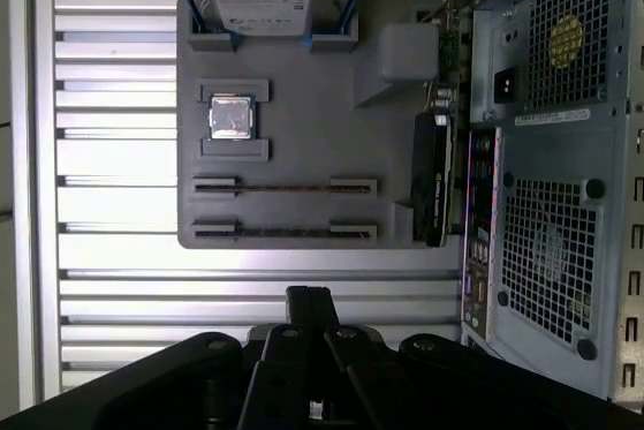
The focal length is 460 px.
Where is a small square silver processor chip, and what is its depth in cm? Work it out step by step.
Position in the image: (230, 111)
Endpoints: (209, 117), (254, 117)
Size in the image = 254 - 209 = 45 px
True size ≈ 3.5 cm
Distance from the camera = focal length * true size / size in the image = 460 * 3.5 / 45 = 35.8 cm
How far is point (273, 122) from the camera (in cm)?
36.5
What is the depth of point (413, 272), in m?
0.382
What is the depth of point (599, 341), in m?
0.221
